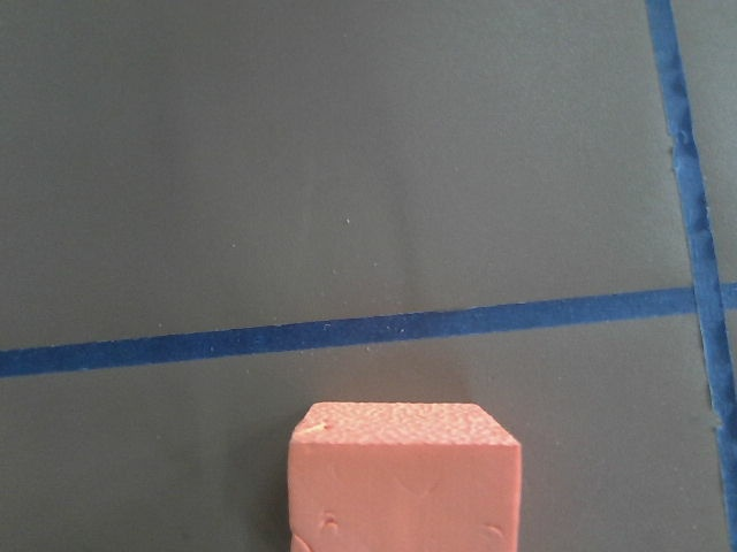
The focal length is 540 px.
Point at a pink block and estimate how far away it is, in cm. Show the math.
Pixel: (400, 476)
Edge pixels: (288, 477), (521, 477)
Apparent size = 521 - 288 = 233 px
True size ≈ 5.8 cm
Depth = focal length × true size / apparent size = 540 × 5.8 / 233 = 13.4 cm
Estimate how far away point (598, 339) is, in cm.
19.5
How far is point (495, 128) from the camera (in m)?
0.202
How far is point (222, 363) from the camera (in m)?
0.195
